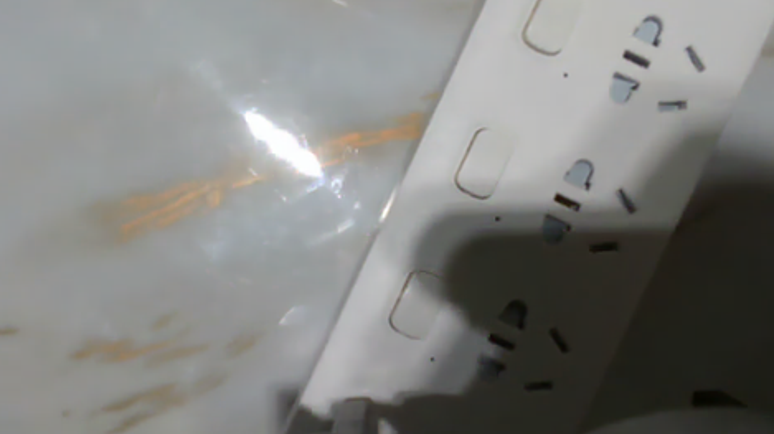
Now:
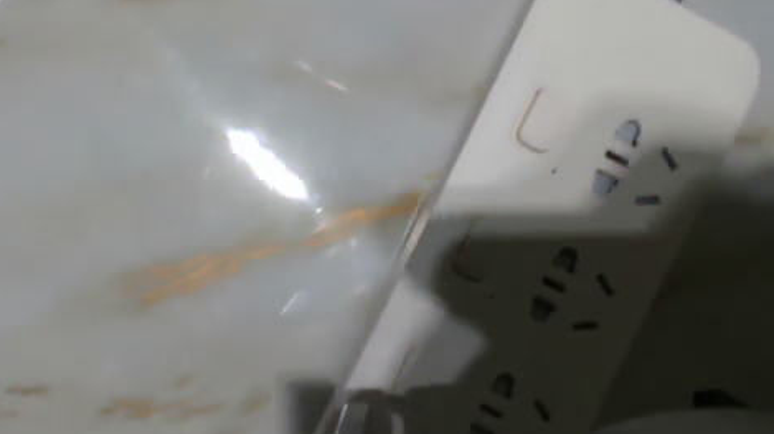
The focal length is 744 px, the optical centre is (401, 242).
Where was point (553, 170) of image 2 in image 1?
[565, 75]
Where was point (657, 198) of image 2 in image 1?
[683, 103]
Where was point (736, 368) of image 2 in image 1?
[768, 303]
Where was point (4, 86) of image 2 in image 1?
out of view
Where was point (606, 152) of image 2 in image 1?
[624, 53]
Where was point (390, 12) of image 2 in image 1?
out of view
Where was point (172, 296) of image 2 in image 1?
[148, 229]
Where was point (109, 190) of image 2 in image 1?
[77, 113]
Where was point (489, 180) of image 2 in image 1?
[493, 88]
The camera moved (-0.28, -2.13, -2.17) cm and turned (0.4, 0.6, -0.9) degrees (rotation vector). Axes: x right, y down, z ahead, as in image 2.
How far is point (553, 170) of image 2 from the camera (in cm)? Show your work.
Same point in image 1: (565, 75)
Lens distortion: small
Without the rotation = (565, 75) rotated by (-0.4, -0.6, 0.9) degrees = (559, 83)
Parallax in y = 83 - 170 = -87 px
Pixels from centre = 83 - 242 = -159 px
Depth = (focal length * move down - pixels from centre * move ahead) / parallax = (744 * (-2.13) - (-159) * (-2.17)) / (-87) = (-1584.72 - 345.03) / (-87) = -1929.75 / (-87) = 22.2 cm
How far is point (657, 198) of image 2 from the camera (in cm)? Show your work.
Same point in image 1: (683, 103)
Lens distortion: small
Without the rotation = (683, 103) rotated by (-0.4, -0.6, 0.9) degrees = (676, 113)
Parallax in y = 113 - 198 = -85 px
Pixels from centre = 113 - 242 = -129 px
Depth = (focal length * move down - pixels from centre * move ahead) / parallax = (744 * (-2.13) - (-129) * (-2.17)) / (-85) = (-1584.72 - 279.93) / (-85) = -1864.65 / (-85) = 21.9 cm
